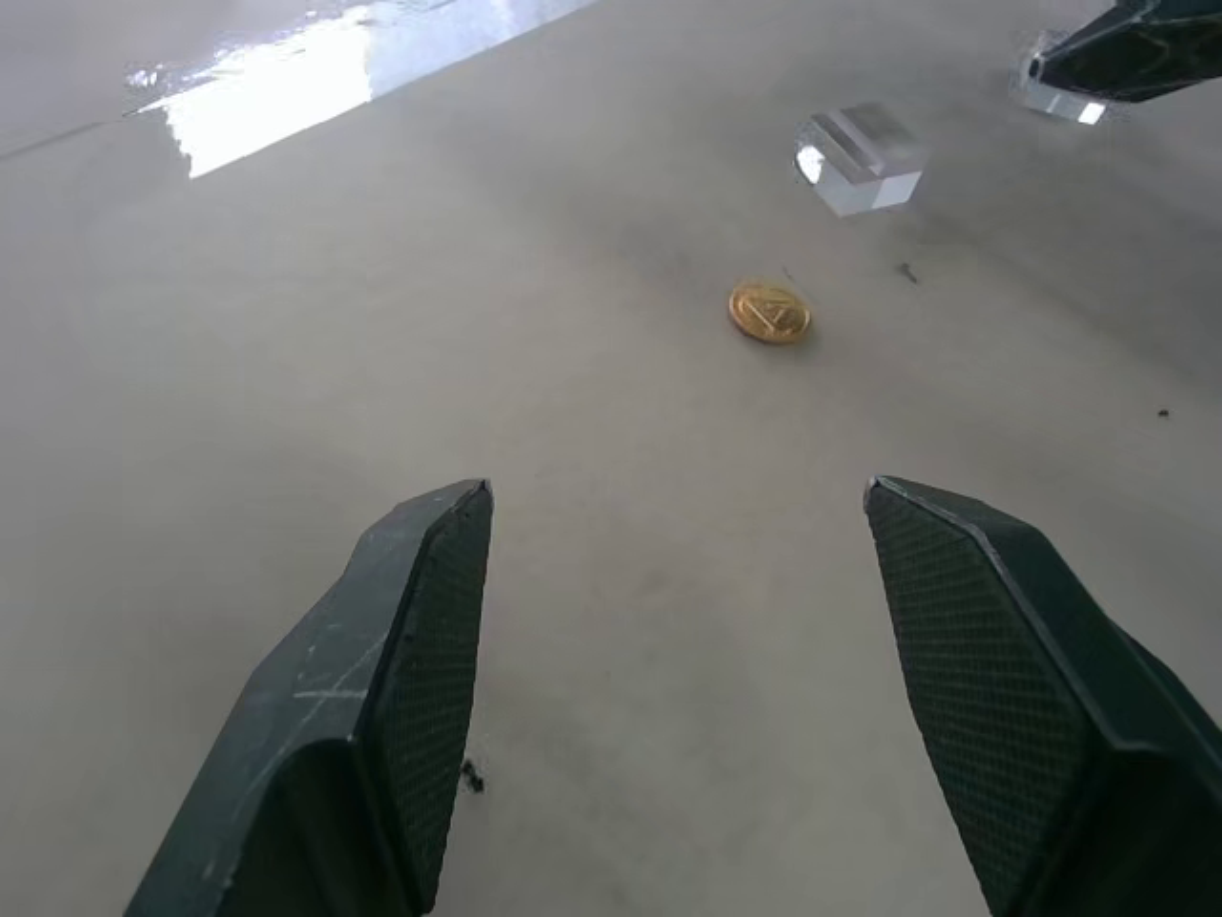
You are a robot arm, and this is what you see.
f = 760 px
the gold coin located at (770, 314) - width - 0.023 m
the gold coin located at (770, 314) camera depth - 0.209 m
